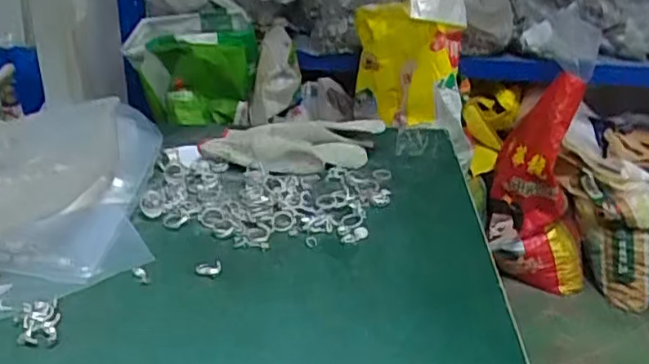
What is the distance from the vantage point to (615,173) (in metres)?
1.700

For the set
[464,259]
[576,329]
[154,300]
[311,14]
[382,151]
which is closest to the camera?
[154,300]

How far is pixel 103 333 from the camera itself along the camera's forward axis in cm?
45.8

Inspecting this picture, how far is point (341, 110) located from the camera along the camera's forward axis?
2014 mm

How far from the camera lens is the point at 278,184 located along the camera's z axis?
65.8cm

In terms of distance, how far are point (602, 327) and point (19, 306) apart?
1.563 m

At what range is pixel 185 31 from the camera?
1.685m

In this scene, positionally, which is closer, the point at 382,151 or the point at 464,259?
the point at 464,259

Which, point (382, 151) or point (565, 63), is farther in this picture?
point (565, 63)

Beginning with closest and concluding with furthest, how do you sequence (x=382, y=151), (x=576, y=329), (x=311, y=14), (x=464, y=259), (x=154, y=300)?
1. (x=154, y=300)
2. (x=464, y=259)
3. (x=382, y=151)
4. (x=576, y=329)
5. (x=311, y=14)

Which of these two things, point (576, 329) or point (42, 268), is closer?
point (42, 268)

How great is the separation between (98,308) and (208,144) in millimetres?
278

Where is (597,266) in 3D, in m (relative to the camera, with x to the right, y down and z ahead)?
(0.746, 0.232, 1.740)

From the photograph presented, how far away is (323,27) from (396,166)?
118.4 cm

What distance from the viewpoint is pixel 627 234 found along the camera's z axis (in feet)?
5.554

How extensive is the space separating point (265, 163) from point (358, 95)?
106.0 cm

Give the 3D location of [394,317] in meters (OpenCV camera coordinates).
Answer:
(0.053, 0.102, 0.478)

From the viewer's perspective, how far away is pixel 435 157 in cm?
74.2

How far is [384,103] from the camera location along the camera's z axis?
5.562 feet

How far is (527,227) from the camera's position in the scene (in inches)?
67.58

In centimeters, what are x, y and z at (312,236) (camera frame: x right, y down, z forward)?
(-1.1, 4.9, 57.4)

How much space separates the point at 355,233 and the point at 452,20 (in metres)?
1.164

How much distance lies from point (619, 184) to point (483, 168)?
1.179 ft
